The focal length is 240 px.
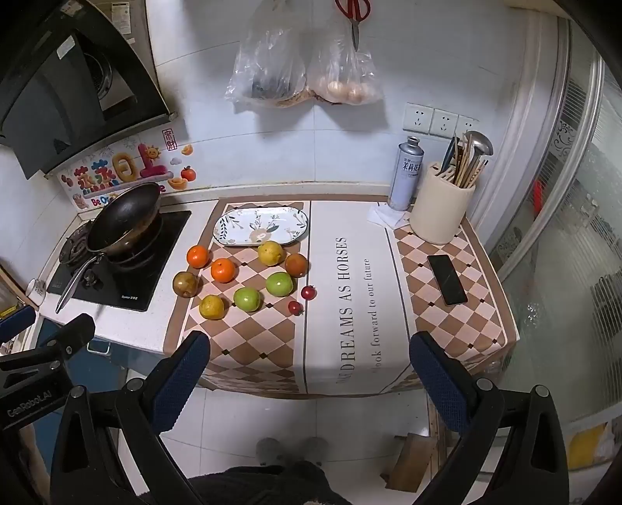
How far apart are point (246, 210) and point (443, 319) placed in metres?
0.638

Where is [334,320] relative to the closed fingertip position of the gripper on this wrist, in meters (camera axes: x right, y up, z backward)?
(0.053, -0.086, -0.383)

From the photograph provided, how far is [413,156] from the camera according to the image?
0.584 meters

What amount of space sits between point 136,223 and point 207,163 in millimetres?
323

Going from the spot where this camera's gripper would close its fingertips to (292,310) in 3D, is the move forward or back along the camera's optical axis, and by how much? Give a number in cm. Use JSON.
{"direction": "forward", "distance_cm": 38.6}

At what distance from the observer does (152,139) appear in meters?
0.606

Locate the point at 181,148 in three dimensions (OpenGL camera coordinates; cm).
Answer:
(-42.5, 38.5, -65.2)

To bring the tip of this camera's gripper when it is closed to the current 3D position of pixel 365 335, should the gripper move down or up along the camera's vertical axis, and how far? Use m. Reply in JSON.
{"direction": "down", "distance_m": 0.115}

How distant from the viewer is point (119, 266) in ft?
1.988

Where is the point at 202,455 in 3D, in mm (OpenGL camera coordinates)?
(-539, -963, -836)

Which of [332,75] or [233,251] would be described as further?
[233,251]

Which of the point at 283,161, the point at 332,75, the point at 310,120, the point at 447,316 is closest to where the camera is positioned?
the point at 332,75

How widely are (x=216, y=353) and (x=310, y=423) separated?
0.798 meters

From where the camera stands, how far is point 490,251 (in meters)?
0.746

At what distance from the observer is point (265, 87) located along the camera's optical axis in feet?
1.410

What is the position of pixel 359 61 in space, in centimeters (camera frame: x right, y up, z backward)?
(11.4, 46.1, -39.4)

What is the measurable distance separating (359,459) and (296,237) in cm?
105.6

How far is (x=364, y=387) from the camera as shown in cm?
56.2

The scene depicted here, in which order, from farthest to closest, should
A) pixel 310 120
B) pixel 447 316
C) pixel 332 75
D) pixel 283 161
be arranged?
pixel 283 161 > pixel 310 120 > pixel 447 316 > pixel 332 75

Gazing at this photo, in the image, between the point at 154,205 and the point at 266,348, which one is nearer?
the point at 266,348

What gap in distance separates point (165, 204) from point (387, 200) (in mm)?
845

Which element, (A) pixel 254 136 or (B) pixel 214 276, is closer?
(B) pixel 214 276

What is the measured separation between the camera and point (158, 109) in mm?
455

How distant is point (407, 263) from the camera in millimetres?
607

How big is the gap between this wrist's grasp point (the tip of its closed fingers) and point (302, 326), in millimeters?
390

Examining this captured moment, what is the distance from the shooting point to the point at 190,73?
0.452m

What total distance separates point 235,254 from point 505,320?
30.35 inches
